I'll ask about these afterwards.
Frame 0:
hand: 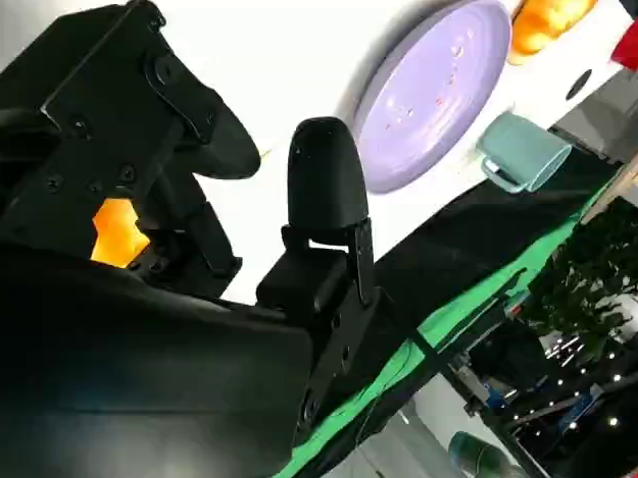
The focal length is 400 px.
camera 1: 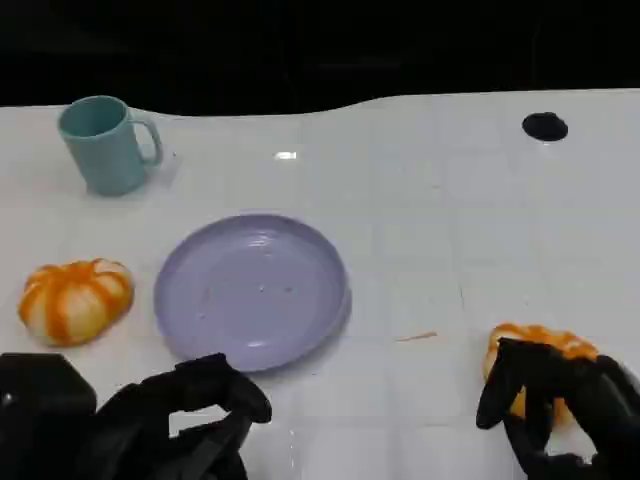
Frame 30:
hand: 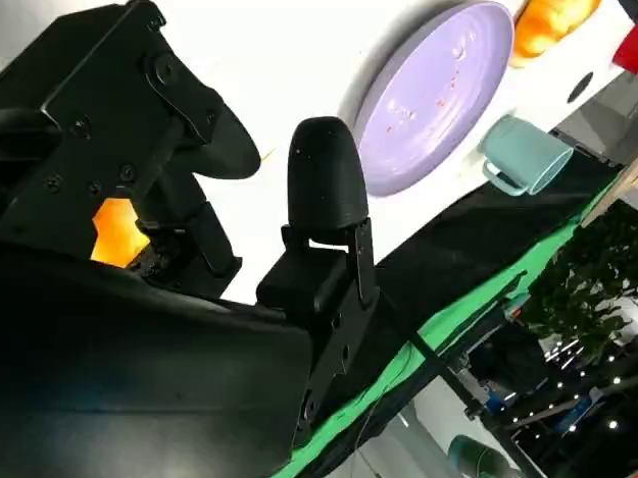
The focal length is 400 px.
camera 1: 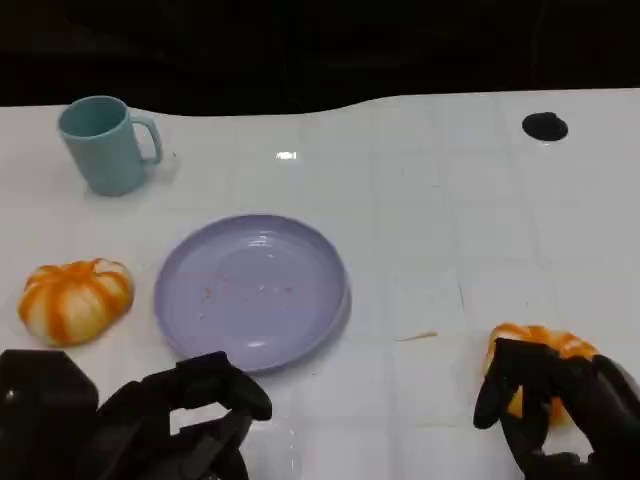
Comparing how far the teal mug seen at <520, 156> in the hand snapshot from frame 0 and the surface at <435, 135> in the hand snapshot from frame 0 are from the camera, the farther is the teal mug seen at <520, 156> in the hand snapshot from frame 0.
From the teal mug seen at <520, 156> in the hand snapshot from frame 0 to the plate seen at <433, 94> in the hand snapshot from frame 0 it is 21.4 centimeters.
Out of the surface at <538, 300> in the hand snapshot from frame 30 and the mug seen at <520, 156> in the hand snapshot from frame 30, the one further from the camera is the surface at <538, 300> in the hand snapshot from frame 30.
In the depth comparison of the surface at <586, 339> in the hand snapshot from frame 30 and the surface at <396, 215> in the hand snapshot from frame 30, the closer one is the surface at <396, 215> in the hand snapshot from frame 30.
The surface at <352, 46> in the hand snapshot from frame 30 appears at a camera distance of 27.6 centimeters.
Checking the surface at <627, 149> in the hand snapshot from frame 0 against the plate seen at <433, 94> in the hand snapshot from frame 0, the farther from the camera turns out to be the surface at <627, 149> in the hand snapshot from frame 0.
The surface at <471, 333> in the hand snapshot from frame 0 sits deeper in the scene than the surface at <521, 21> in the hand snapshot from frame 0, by 87.5 centimeters.
